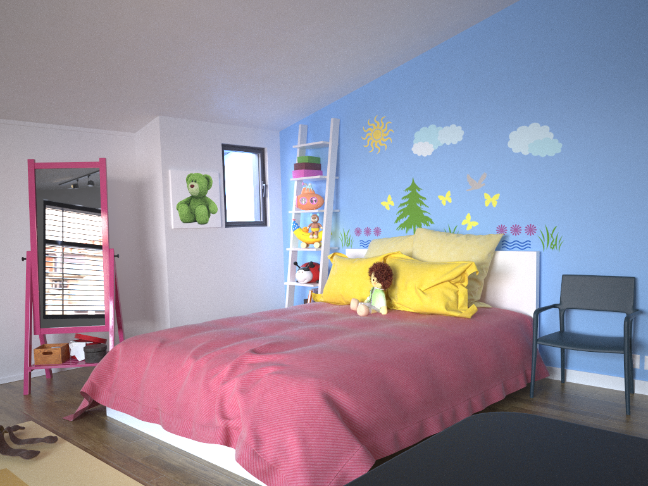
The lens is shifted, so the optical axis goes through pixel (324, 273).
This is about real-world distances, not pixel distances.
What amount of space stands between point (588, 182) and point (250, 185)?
107 inches

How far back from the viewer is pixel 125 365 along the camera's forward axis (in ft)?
9.31

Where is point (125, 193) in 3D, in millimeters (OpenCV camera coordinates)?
(-1546, -628, 4368)

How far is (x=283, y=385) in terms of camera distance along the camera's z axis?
214 centimetres

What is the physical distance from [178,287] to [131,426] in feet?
5.24

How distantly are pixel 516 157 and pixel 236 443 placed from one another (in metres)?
2.53

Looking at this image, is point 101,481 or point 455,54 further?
point 455,54

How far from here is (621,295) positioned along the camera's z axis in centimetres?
317

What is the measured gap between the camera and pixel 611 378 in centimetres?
329

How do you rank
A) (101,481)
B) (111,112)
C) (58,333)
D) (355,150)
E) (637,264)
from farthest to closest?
(355,150) > (111,112) > (58,333) > (637,264) > (101,481)

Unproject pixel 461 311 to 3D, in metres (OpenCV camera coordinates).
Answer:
(0.80, 0.22, 3.25)

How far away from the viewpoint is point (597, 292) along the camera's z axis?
10.7 feet

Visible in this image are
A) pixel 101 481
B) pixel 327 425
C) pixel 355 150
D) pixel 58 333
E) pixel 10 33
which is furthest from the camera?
pixel 355 150

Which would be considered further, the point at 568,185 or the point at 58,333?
the point at 58,333

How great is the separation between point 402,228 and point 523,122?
113 centimetres

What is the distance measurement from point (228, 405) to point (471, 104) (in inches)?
104

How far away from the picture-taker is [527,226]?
11.7 feet

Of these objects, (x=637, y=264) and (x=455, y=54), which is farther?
(x=455, y=54)

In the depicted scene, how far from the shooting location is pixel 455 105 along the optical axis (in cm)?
383

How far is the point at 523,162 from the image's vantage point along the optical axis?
3549mm

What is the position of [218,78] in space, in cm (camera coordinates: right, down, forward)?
(-70, -130, 372)

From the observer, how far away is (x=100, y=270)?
3682 millimetres

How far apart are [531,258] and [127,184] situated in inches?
119
